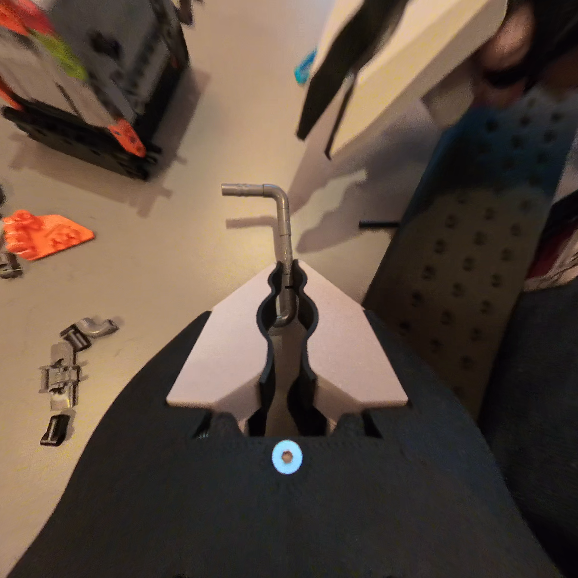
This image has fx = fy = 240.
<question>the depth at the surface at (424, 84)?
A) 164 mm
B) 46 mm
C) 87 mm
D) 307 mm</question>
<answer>C)</answer>
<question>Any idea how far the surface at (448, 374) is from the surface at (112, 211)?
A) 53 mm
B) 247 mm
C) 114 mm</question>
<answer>B)</answer>
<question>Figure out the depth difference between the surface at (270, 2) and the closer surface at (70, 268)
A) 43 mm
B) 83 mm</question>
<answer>A)</answer>
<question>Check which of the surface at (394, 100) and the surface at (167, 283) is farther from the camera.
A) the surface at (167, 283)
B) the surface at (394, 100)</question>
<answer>A)</answer>
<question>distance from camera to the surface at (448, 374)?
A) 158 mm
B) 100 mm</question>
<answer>A)</answer>
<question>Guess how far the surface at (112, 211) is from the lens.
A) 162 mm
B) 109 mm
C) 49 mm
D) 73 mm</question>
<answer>A)</answer>
